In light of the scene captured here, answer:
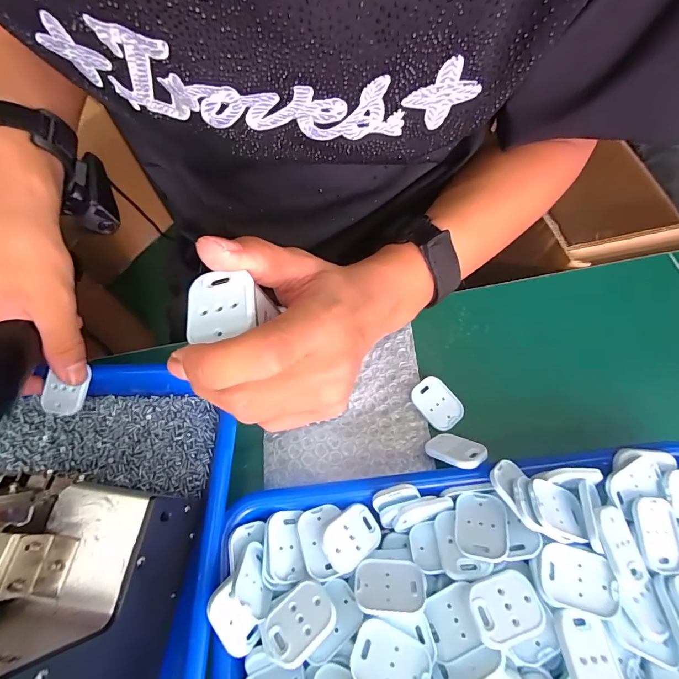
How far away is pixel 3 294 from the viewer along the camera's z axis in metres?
0.230

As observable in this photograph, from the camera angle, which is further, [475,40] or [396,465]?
[396,465]

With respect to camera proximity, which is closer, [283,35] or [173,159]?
[283,35]

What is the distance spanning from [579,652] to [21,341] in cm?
36.6

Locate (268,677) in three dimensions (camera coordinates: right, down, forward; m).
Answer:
(-0.040, 0.190, 0.213)

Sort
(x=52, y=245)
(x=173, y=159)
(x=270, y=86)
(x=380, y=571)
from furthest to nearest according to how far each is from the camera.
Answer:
(x=173, y=159), (x=52, y=245), (x=380, y=571), (x=270, y=86)

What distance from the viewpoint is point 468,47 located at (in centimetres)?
17.7

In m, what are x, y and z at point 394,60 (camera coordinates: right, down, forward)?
(0.026, -0.130, 0.176)

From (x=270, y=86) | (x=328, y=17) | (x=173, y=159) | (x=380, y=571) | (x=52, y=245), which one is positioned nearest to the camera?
(x=328, y=17)

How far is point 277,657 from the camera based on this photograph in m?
0.203

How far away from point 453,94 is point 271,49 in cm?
9.7

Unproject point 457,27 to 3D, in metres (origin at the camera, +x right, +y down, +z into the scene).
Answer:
(0.052, -0.138, 0.167)

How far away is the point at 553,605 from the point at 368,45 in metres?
0.293

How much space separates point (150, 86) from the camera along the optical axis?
20.7cm

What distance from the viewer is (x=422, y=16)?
0.518 feet

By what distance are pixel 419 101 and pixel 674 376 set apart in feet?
1.306

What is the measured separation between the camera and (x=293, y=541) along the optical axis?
9.54 inches

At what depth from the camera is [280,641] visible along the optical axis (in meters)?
0.210

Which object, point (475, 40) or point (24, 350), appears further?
point (24, 350)

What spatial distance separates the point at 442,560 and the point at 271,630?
0.346 ft

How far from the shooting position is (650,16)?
19.0cm

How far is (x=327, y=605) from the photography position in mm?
215
